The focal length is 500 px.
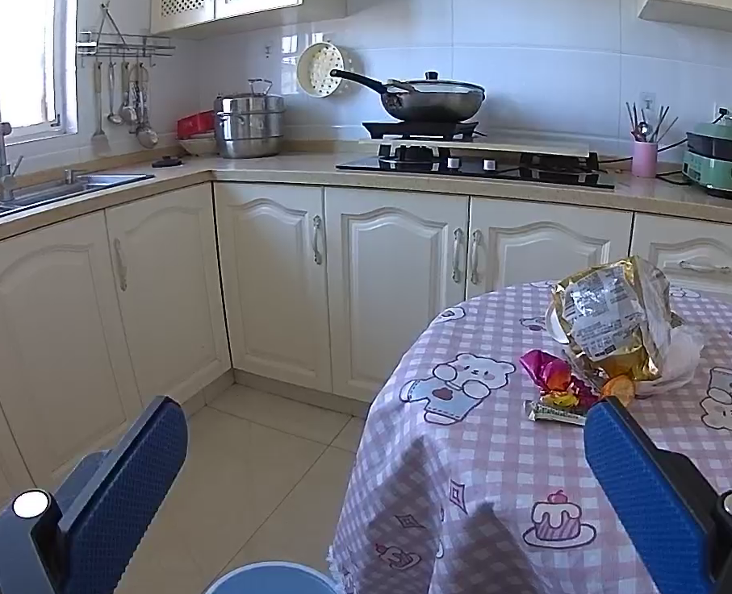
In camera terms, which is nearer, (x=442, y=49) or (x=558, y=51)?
(x=558, y=51)

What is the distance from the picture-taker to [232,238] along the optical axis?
1542 mm

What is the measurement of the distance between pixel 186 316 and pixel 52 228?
572mm

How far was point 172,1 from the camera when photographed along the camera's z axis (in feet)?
5.35

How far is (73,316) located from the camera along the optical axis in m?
1.09

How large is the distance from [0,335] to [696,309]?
4.350ft

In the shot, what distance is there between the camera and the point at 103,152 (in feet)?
5.50

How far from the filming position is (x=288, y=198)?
140.3 centimetres

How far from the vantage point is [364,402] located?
1555 mm

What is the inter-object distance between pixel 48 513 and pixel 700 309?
776 millimetres

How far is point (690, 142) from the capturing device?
1.19 meters

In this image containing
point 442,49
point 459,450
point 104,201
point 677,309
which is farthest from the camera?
point 442,49

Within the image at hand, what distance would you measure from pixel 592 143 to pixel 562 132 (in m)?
0.11

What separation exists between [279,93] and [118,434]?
4.717 ft

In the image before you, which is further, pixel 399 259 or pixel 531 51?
pixel 531 51

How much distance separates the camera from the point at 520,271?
3.942ft

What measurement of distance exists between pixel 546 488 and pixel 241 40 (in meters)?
2.11

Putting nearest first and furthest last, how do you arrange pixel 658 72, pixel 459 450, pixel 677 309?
pixel 459 450, pixel 677 309, pixel 658 72

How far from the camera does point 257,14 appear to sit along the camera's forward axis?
1583mm

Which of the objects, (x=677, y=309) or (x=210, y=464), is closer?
(x=677, y=309)

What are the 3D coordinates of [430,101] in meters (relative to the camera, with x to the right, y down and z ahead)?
(0.185, -0.564, 1.355)

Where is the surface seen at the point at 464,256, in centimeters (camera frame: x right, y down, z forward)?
(25.0, -10.2, 125.1)

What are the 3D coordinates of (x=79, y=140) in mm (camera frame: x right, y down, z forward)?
(-1068, -558, 1563)
